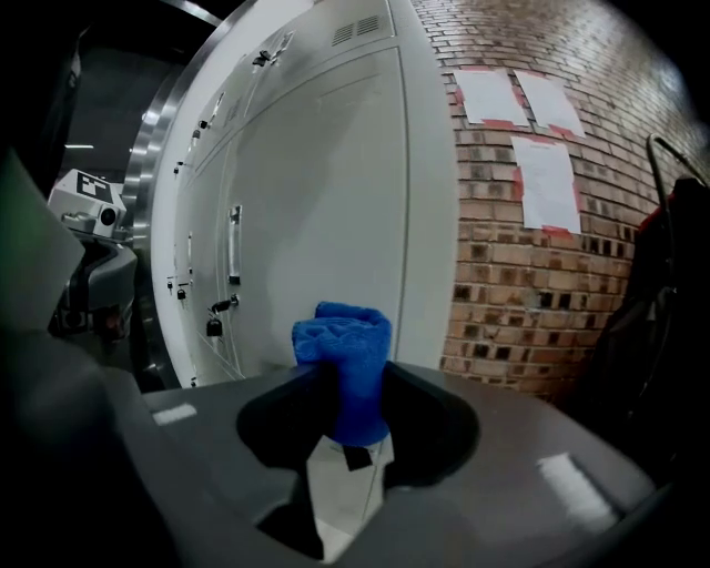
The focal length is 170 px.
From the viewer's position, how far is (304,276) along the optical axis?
13.8 centimetres

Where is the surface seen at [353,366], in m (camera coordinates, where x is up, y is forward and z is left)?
(-0.046, 0.082, 0.002)

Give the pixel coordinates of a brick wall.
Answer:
(533, 222)

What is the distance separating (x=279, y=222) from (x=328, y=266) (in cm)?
7.3

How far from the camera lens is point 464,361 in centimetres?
45.3

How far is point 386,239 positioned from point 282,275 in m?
0.104

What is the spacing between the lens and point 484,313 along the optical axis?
1.370ft

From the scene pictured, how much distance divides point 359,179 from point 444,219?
63mm

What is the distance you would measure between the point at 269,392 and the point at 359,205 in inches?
4.54

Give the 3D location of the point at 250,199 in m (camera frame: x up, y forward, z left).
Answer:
(0.097, 0.169, 0.129)

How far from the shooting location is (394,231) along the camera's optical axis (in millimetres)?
100

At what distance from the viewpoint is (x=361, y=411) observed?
0.090m

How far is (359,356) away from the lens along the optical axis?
82 mm

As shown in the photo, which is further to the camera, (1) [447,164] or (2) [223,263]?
(2) [223,263]

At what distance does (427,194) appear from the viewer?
8.8cm

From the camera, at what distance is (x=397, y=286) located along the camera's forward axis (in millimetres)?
103

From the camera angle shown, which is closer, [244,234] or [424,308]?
[424,308]
